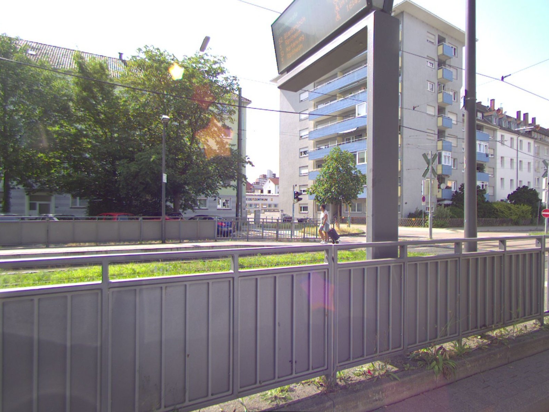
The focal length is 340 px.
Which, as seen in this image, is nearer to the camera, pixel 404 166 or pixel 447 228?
pixel 447 228

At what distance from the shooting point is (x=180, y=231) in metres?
13.2

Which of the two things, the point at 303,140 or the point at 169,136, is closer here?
the point at 169,136

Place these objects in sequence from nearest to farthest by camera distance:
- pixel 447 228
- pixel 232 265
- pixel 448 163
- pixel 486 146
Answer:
pixel 232 265 → pixel 447 228 → pixel 448 163 → pixel 486 146

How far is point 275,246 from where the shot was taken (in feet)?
40.5

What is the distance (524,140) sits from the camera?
5756cm

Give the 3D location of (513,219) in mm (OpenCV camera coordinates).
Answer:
(29533, 1563, 41303)

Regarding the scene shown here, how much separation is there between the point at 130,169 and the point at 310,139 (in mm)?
33425

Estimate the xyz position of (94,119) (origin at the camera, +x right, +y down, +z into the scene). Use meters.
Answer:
(-10.90, -4.99, 20.67)

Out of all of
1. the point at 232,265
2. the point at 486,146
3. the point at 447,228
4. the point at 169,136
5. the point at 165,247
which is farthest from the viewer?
the point at 486,146

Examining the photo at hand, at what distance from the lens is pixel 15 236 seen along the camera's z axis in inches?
426

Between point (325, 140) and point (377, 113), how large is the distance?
1779 inches

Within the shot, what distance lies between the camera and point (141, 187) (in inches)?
824

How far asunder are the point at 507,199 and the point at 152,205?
155 feet

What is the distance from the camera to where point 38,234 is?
436 inches

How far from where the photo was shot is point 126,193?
82.0 ft

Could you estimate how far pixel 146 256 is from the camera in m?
10.2

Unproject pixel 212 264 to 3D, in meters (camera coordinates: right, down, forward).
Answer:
(-1.66, 1.50, 9.02)

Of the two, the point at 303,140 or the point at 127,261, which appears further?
the point at 303,140

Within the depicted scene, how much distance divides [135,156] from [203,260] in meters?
13.0

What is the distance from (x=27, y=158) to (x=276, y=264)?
60.4 ft

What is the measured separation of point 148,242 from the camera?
37.5ft

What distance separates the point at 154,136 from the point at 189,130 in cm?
257
